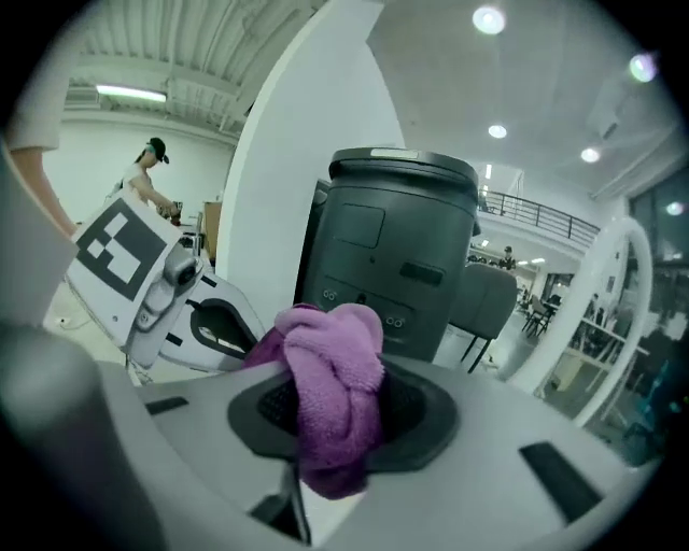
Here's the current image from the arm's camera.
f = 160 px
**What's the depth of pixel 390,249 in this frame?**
Approximately 17.6 in.

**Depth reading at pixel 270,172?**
Approximately 14.2 in.

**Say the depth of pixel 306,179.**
Approximately 17.8 in.

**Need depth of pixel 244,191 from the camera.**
Approximately 13.1 in.

